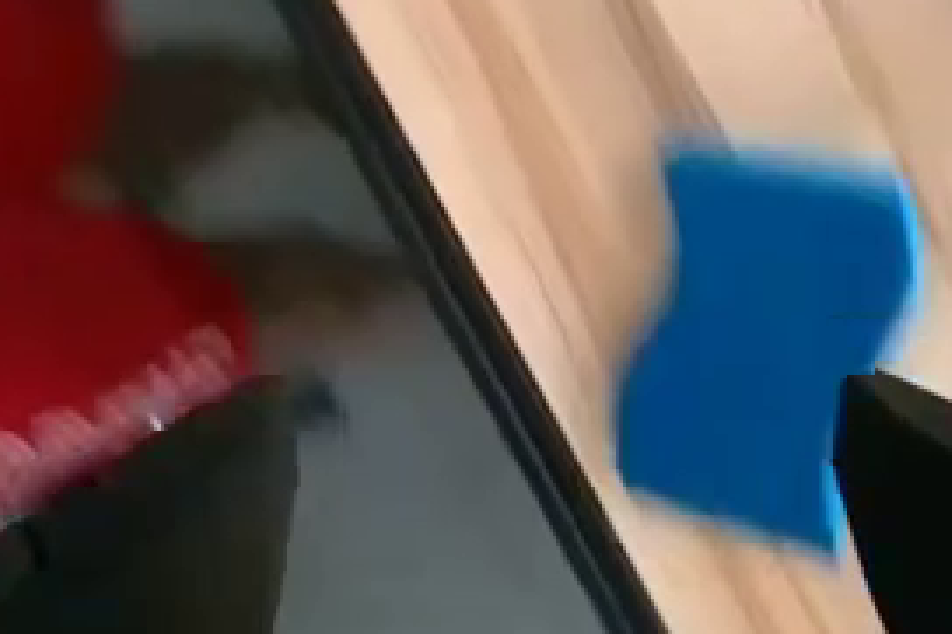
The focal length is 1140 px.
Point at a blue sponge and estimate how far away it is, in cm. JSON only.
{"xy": [761, 341], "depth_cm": 30.7}
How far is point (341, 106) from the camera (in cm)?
38.0
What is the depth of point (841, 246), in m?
0.289
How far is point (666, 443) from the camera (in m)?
0.329
